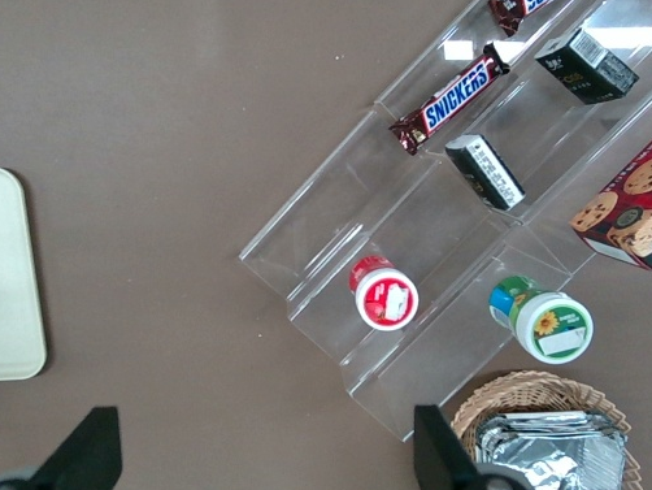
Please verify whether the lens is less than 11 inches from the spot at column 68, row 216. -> no
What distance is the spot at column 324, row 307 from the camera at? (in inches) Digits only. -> 23.4
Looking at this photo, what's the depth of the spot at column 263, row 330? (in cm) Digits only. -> 62.8
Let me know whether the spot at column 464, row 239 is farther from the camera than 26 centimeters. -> yes
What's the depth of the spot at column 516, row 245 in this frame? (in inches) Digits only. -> 22.6
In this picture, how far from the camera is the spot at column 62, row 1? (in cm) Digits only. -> 55.2
